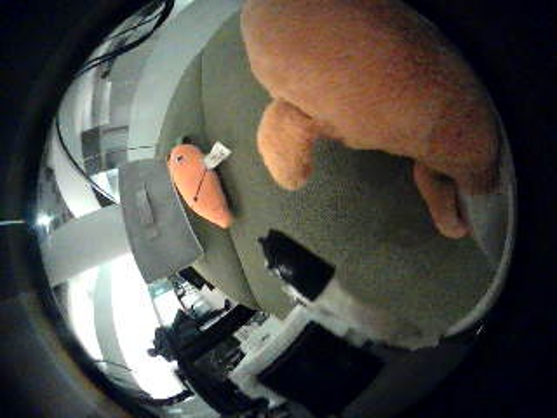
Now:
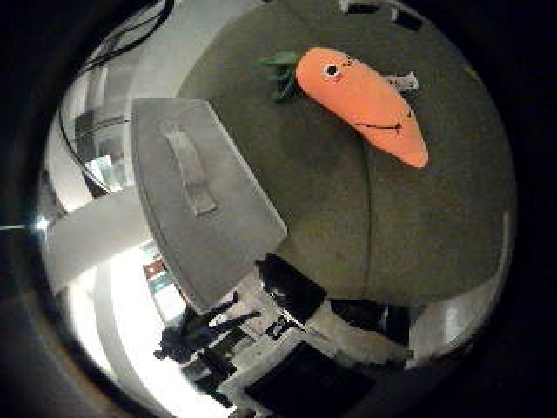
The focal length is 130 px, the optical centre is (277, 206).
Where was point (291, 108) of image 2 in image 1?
hidden
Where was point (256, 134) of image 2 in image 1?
hidden
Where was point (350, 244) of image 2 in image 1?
[231, 267]
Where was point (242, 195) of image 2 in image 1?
[175, 228]
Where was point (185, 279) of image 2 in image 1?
[141, 267]
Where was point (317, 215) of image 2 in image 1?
[213, 244]
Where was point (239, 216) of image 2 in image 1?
[170, 241]
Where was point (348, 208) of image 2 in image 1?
[222, 243]
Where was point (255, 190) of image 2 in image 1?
[184, 224]
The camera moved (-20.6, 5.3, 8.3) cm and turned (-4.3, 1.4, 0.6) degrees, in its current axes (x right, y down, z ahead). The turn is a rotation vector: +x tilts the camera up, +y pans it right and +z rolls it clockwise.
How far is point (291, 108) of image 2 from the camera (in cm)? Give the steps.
In image 1: hidden, so can't triangulate
Depth by eye ≈ 15.3 cm
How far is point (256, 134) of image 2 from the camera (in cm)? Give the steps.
In image 1: hidden, so can't triangulate
Depth by eye ≈ 19.7 cm
